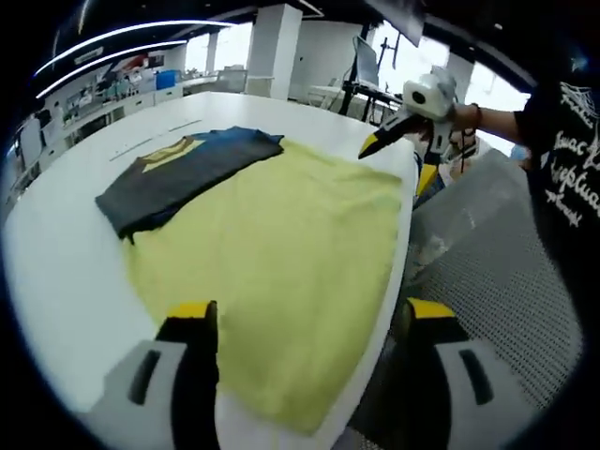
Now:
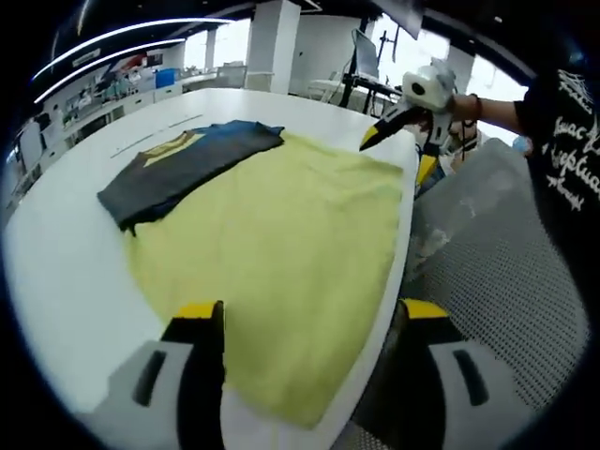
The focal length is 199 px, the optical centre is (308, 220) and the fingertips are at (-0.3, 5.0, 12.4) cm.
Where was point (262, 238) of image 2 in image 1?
[261, 248]
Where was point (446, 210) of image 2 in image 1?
[446, 220]
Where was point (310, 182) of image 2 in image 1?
[311, 191]
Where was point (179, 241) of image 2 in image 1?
[178, 250]
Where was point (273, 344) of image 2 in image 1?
[272, 349]
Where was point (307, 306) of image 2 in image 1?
[306, 313]
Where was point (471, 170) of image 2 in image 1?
[471, 180]
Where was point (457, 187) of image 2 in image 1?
[457, 197]
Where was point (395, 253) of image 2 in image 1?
[393, 264]
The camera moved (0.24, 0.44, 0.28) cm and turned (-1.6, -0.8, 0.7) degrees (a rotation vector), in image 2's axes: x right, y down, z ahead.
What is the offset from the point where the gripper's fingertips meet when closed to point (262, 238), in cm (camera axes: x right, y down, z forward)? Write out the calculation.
Match in image 1: (261, 248)
Lens distortion: small
With the camera's turn undone = (261, 248) rotated by (1.6, 0.8, -0.7) degrees = (264, 243)
Disparity in y = 243 - 238 = 5 px, too small to triangulate
Depth by eye ~ 18.1 cm
Right of the camera = (x - centre x) * depth / focal length = (262 - 308) * 18.1 / 199 = -4.2 cm
Down from the camera = (y - centre y) * depth / focal length = (238 - 220) * 18.1 / 199 = 1.6 cm
From the fingertips = (right, down, depth) - fingertips = (-4.2, 1.6, 18.1) - (-0.3, 5.0, 12.4) = (-3.9, -3.4, 5.7) cm
Is that point where the fingertips would close? no
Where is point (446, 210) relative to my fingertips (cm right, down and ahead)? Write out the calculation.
Match in image 1: (446, 220)
Lens distortion: too large to triangulate
Depth by eye ~ 20.8 cm
Right of the camera ~ 17.6 cm
Down from the camera ~ -1.3 cm
From the fingertips = (right, down, depth) - fingertips = (17.6, -1.3, 20.8) - (-0.3, 5.0, 12.4) = (17.9, -6.3, 8.4) cm
Is that point where the fingertips would close? no
